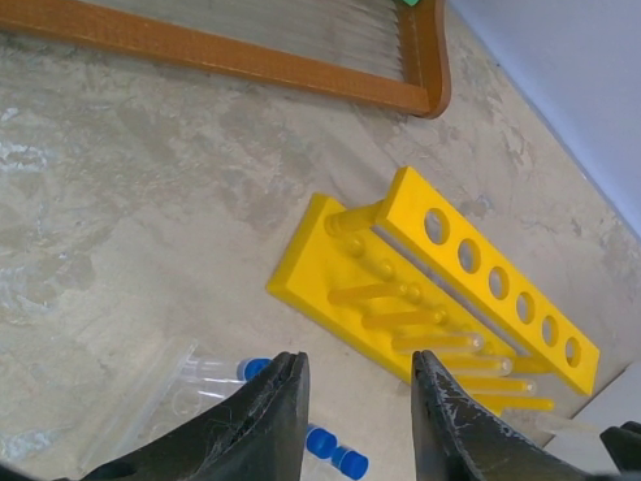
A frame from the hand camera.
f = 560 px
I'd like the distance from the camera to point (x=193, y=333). 0.324 meters
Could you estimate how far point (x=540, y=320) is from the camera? 0.369 meters
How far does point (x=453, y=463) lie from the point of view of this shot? 0.073 meters
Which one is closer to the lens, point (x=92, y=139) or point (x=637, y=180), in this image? Point (x=92, y=139)
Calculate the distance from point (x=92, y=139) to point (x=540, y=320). 0.296 meters
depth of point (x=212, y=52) 0.333 meters
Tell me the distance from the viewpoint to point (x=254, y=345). 0.344 meters
